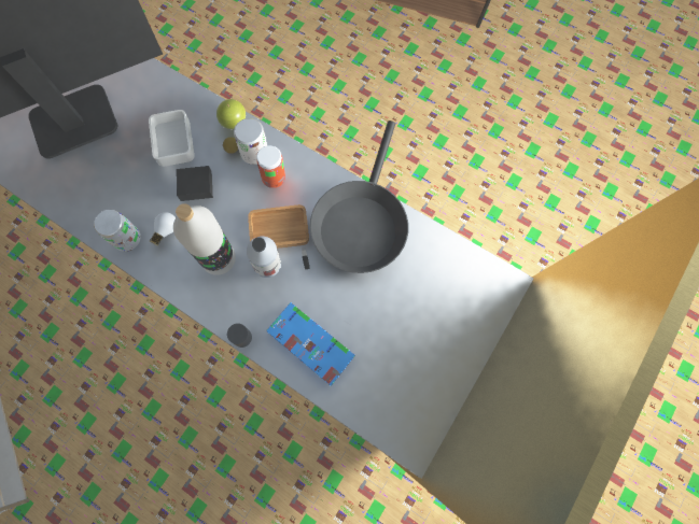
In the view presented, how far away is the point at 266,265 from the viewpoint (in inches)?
42.03

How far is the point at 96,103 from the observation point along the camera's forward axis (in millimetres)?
1266

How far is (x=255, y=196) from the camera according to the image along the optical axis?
1226 mm

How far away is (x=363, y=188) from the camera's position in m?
1.218

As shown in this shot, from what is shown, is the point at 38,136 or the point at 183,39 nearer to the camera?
the point at 38,136

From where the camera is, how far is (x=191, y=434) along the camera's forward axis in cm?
181.5

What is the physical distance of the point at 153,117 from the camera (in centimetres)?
123.5

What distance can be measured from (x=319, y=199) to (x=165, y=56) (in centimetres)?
162.9

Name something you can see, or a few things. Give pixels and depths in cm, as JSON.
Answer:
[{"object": "box", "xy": [310, 343], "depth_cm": 109.0}, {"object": "bulb", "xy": [162, 227], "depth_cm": 113.8}, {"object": "bottle", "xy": [264, 256], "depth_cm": 104.5}, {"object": "tray", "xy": [280, 225], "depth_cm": 120.4}]

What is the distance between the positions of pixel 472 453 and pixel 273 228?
674mm

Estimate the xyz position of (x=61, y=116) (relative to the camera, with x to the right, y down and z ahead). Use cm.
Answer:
(-75.3, -38.1, 118.3)

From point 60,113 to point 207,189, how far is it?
1.428 ft

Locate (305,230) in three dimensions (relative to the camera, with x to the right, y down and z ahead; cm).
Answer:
(-11.5, -8.0, 120.4)

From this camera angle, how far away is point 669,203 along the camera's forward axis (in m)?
0.743

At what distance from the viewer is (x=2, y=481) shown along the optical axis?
67.48 inches

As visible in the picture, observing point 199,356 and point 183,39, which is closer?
point 199,356

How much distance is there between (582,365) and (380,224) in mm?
629
